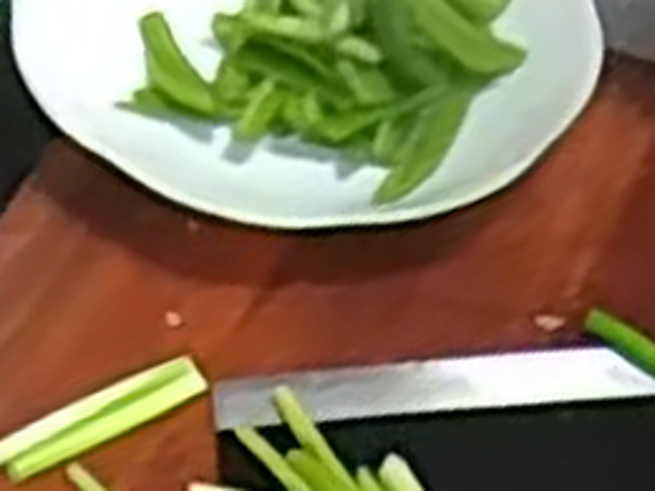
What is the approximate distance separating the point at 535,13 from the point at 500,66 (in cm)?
2.6

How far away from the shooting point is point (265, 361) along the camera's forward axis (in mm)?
627

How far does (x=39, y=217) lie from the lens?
0.65 meters

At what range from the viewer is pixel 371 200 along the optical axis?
639mm

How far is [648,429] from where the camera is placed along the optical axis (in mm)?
608

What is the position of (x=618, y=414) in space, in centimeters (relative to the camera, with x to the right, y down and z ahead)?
(9.5, 5.5, 60.9)

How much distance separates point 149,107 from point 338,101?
0.222 ft

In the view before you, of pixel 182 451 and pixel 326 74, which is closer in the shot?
pixel 182 451

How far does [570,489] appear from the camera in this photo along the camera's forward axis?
0.60 m

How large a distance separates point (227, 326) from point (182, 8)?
143 mm

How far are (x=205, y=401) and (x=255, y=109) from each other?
11.3 centimetres

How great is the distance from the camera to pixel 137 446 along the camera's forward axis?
1.944 feet

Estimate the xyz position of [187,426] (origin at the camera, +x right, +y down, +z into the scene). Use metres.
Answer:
(-0.045, 0.058, 0.598)

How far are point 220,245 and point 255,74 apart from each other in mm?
65

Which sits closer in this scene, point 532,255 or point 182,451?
point 182,451

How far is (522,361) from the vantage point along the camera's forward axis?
24.76 inches

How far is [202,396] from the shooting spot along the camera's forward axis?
0.60 metres

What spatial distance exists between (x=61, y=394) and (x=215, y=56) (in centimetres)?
15.6

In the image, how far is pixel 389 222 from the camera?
63.9cm

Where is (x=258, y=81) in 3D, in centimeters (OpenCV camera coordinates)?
(-2.5, -5.9, 66.6)
